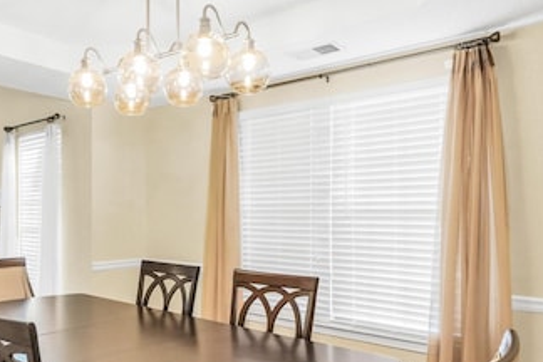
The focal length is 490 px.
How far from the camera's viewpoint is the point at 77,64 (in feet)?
10.9

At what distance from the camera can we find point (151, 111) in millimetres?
4356

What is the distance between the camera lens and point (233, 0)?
282 cm

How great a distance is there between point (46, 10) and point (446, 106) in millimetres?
2334

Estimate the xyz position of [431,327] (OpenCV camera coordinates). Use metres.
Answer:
(0.85, 0.81, 2.86)

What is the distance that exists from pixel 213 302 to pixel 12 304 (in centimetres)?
152

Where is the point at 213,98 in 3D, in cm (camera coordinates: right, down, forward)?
(-47, -64, 382)

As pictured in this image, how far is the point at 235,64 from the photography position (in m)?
2.14

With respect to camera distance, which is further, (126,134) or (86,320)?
(126,134)

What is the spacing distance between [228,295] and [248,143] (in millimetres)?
1160

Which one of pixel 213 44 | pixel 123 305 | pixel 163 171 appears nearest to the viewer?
pixel 213 44

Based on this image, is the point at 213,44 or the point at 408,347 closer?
the point at 213,44

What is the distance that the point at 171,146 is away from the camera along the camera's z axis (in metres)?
4.19

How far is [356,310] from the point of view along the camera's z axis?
3.25 m

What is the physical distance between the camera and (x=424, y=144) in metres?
3.07

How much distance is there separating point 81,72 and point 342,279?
6.84ft

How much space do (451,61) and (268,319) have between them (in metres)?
1.72

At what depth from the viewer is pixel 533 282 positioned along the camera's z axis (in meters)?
2.72

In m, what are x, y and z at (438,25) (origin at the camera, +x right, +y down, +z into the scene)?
(0.81, -0.78, 2.76)

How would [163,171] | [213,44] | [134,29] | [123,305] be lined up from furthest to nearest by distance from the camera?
[163,171]
[134,29]
[123,305]
[213,44]

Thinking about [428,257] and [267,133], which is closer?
[428,257]

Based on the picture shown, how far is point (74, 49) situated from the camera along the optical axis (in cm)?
331

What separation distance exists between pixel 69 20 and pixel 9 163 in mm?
2653
